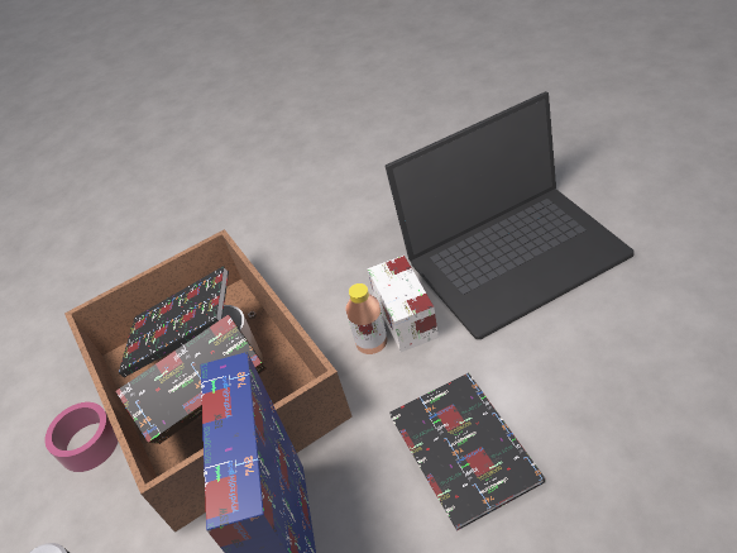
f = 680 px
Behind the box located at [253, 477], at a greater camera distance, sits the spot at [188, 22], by 1454 mm.
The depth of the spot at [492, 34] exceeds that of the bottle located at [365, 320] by 714 mm.
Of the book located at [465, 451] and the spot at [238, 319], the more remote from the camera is the spot at [238, 319].
